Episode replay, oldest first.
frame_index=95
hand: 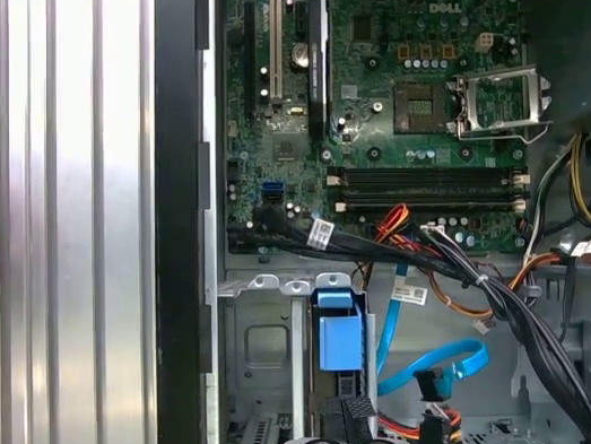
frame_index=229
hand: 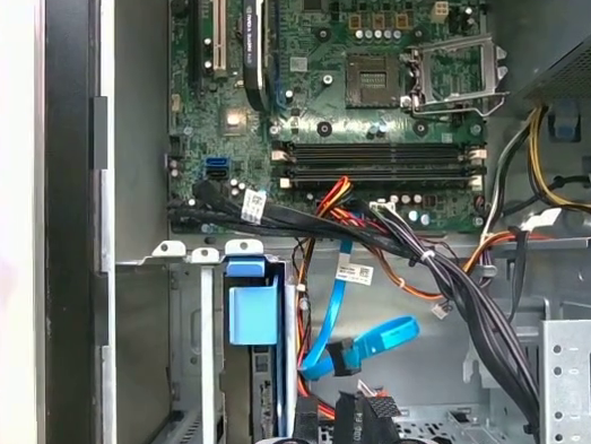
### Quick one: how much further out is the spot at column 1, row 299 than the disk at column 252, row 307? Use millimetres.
162 mm

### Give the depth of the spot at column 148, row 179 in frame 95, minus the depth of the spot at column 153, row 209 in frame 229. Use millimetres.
85 mm

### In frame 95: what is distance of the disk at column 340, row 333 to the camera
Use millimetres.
218 mm

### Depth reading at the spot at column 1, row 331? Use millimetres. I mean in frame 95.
381 mm

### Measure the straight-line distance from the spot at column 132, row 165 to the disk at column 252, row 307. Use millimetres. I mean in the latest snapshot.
117 mm

